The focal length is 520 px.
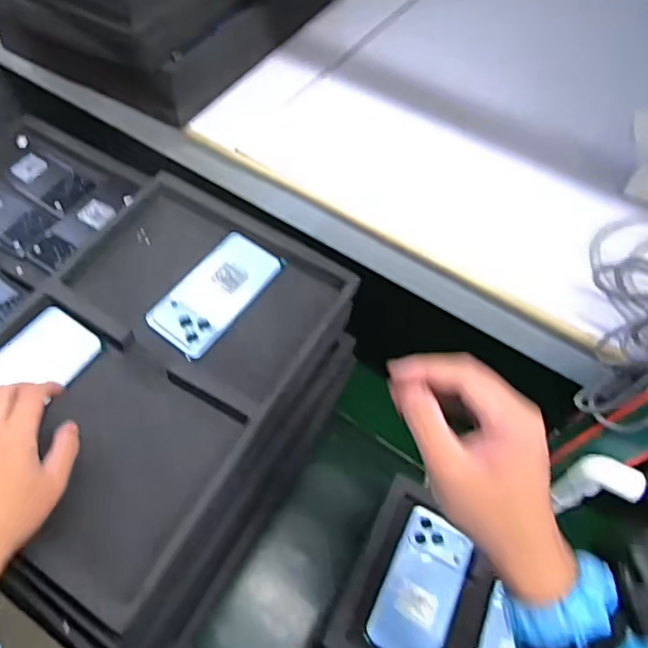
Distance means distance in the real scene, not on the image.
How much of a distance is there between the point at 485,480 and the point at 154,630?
0.334 metres

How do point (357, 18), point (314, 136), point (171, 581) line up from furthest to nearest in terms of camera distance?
point (357, 18), point (314, 136), point (171, 581)

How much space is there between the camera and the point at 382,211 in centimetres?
64.9

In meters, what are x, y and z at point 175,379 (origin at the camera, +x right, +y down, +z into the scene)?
(-0.156, 0.057, 0.528)

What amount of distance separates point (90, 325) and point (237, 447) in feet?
0.689

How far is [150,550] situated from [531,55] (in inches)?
34.82

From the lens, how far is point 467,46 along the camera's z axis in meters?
0.905

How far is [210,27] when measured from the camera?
55.2 cm

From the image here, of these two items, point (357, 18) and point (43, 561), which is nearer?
point (43, 561)

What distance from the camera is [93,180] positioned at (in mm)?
700

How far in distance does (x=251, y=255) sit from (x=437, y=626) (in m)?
0.475

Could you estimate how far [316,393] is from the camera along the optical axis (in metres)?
0.640

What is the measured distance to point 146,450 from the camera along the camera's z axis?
467 millimetres

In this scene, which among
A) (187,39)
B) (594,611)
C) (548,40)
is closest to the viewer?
(594,611)

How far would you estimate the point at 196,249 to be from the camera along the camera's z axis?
0.631 metres

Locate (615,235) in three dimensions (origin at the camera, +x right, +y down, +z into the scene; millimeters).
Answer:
(285, -91, 572)

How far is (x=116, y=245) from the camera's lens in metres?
0.603

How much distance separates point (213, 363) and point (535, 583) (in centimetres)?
35.7

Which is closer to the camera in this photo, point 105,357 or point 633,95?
point 105,357

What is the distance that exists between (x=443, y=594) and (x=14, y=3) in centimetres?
80.7

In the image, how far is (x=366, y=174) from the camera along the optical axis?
66.0 cm

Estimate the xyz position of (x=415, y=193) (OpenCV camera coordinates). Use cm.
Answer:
(10.5, -15.8, 64.9)
